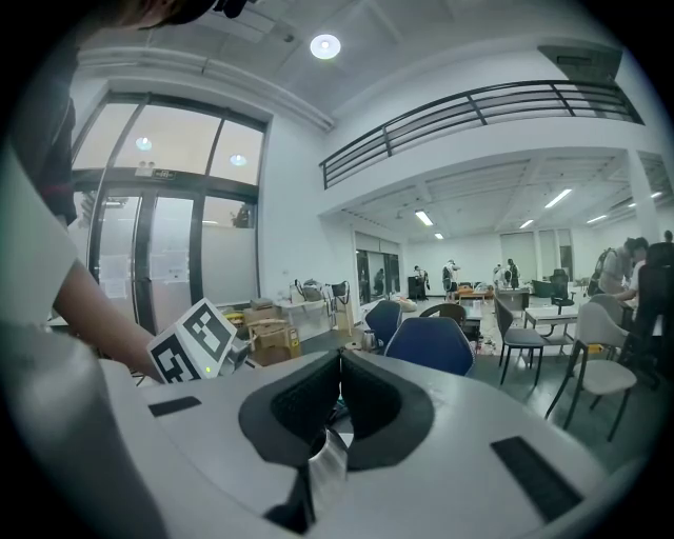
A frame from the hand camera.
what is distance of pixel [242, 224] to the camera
267 centimetres
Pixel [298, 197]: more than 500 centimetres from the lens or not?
no
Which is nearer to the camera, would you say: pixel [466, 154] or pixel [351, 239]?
pixel [466, 154]
